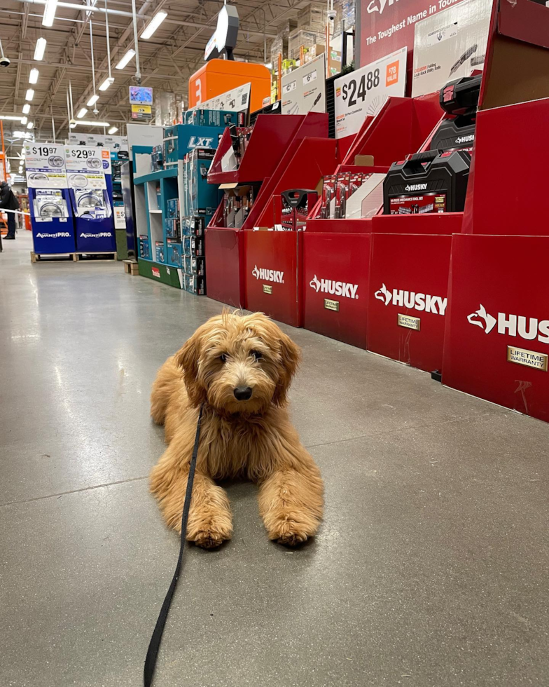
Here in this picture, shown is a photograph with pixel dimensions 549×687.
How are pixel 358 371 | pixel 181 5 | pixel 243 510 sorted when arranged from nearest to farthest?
pixel 243 510 → pixel 358 371 → pixel 181 5

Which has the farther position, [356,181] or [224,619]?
[356,181]

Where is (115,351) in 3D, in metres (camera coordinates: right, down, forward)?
(-1.23, 0.06, 3.98)

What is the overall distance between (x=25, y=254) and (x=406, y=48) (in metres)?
11.8

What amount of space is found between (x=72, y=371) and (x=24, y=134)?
3088 cm

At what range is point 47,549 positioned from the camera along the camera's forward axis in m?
1.57

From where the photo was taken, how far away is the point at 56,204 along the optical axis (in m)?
11.5

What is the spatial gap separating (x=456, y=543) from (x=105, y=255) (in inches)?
471

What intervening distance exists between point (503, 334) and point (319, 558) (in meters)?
1.70

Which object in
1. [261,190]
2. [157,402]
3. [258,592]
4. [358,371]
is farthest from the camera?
[261,190]

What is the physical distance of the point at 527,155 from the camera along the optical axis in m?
2.46

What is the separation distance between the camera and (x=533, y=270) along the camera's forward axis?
2.49 m

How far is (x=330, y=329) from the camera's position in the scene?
4.39 metres

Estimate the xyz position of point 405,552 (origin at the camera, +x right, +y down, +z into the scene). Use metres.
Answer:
(0.39, 0.63, 1.54)

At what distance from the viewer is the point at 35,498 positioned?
74.2 inches

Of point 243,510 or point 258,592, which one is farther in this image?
point 243,510

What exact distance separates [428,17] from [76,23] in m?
15.6

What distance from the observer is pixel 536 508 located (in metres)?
1.78

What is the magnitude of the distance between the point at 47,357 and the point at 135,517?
2.46m

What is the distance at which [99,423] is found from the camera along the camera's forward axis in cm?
261

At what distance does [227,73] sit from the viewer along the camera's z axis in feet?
28.8

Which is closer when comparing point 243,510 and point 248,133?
point 243,510

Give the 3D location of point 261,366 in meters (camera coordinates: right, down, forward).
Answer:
(-0.04, 0.08, 1.77)
